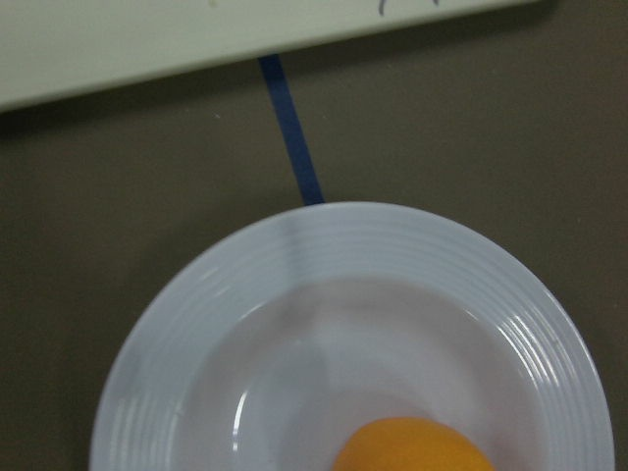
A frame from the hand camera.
> Which is the more faraway one, the point at (442, 117) or the point at (170, 368)?
(A) the point at (170, 368)
(B) the point at (442, 117)
B
